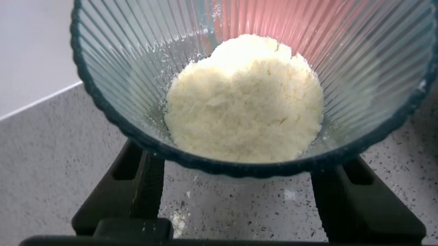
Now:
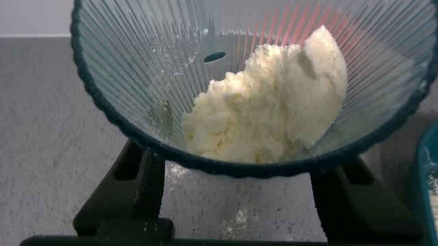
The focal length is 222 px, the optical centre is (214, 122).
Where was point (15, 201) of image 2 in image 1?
out of view
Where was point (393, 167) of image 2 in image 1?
[425, 117]
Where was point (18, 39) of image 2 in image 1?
out of view
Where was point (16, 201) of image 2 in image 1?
out of view
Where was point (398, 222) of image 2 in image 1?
on the gripper
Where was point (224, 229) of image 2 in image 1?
out of view
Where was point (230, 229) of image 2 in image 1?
out of view
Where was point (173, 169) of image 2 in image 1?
hidden
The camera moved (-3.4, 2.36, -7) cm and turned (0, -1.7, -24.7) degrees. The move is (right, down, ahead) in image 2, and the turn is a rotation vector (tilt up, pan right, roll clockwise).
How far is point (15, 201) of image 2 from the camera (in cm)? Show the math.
Same point in image 1: out of view, so can't triangulate
Estimated depth ≈ 32.1 cm
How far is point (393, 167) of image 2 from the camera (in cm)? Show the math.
Same point in image 1: (425, 117)
Lens distortion: small
Without the rotation = (425, 117) rotated by (0, 1.7, 24.7) degrees = (420, 209)
Disparity in y = 209 − 167 = 42 px
Pixels from centre = 209 − 122 = 87 px
Depth = (focal length × move down − pixels from centre × move ahead) ÷ disparity = (222 × 2.36 − 87 × (-7)) ÷ 42 = (523.92 − (-609)) ÷ 42 = 1132.92 ÷ 42 = 27.0 cm
